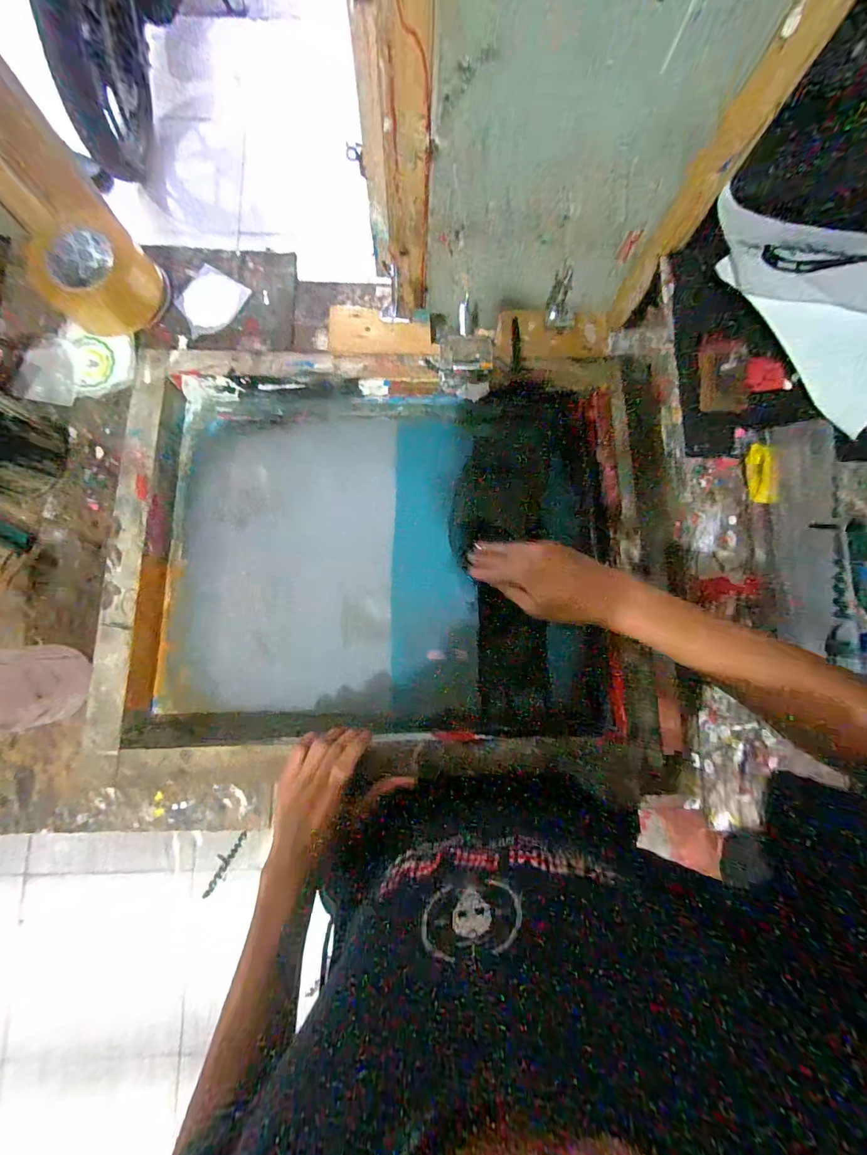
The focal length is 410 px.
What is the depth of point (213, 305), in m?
0.530
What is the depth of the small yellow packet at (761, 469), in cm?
52.8
